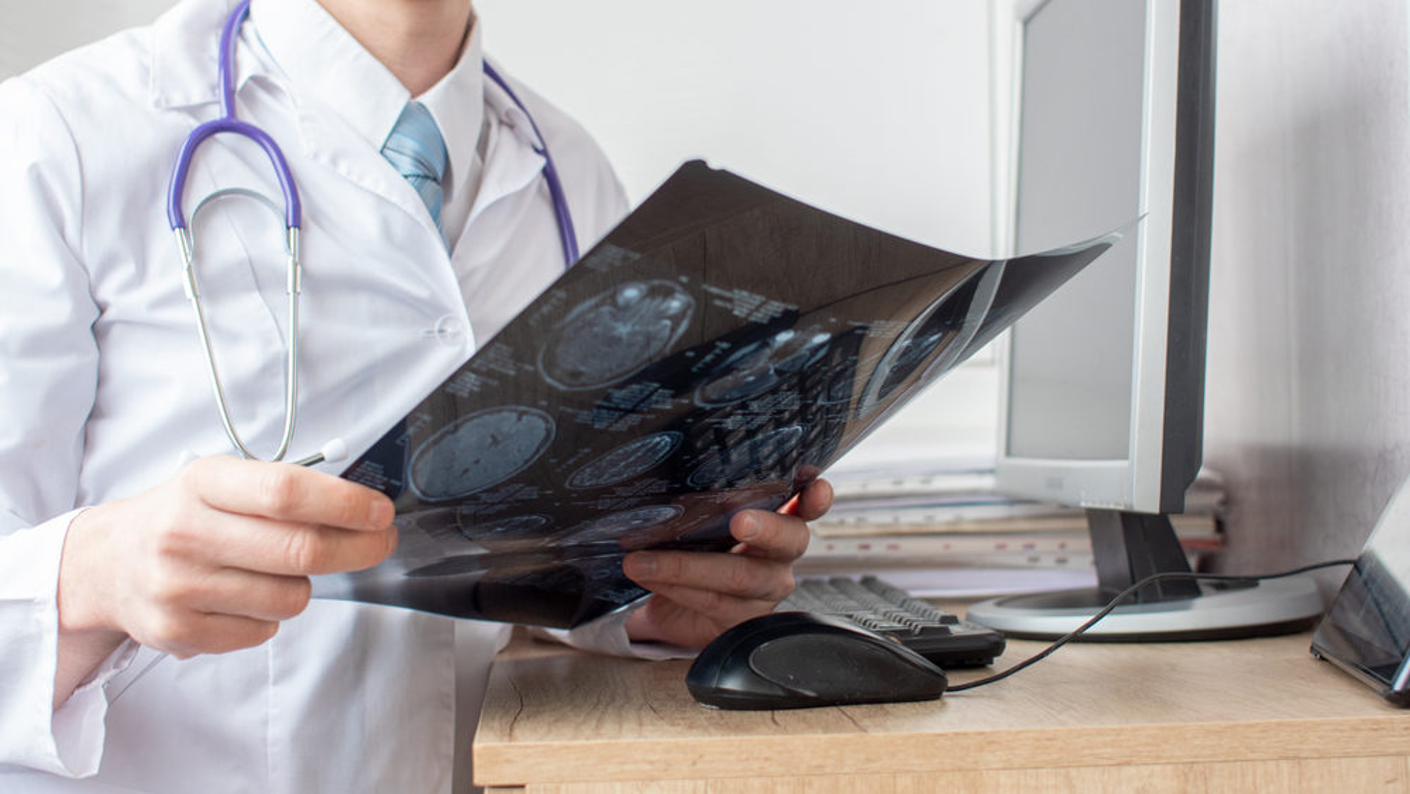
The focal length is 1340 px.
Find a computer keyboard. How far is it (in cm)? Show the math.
Position in the image: (900, 618)
Edge pixels: (798, 584), (1001, 652)
Size in pixels = sqrt((1001 - 798)**2 + (652 - 584)**2) = 214 px
Actual size ~ 12.6 cm
Depth = focal length * actual size / size in pixels = 1340 * 12.6 / 214 = 78.9 cm
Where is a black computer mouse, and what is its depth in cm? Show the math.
Position in the image: (807, 666)
Edge pixels: (691, 666), (942, 672)
Size in pixels = sqrt((942 - 691)**2 + (672 - 666)**2) = 251 px
Actual size ~ 11.9 cm
Depth = focal length * actual size / size in pixels = 1340 * 11.9 / 251 = 63.5 cm
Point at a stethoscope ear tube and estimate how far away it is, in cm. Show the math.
Position in the image: (206, 329)
Edge pixels: (223, 191), (271, 459)
Size in pixels = sqrt((271 - 223)**2 + (459 - 191)**2) = 272 px
Actual size ~ 15.3 cm
Depth = focal length * actual size / size in pixels = 1340 * 15.3 / 272 = 75.4 cm
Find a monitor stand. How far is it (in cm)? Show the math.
Position in the image: (1155, 600)
Edge pixels: (975, 605), (1319, 597)
Size in pixels = sqrt((1319 - 975)**2 + (605 - 597)**2) = 344 px
Actual size ~ 21.8 cm
Depth = focal length * actual size / size in pixels = 1340 * 21.8 / 344 = 84.9 cm
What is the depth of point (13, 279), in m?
0.72
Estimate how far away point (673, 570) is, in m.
0.75
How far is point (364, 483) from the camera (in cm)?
55.4
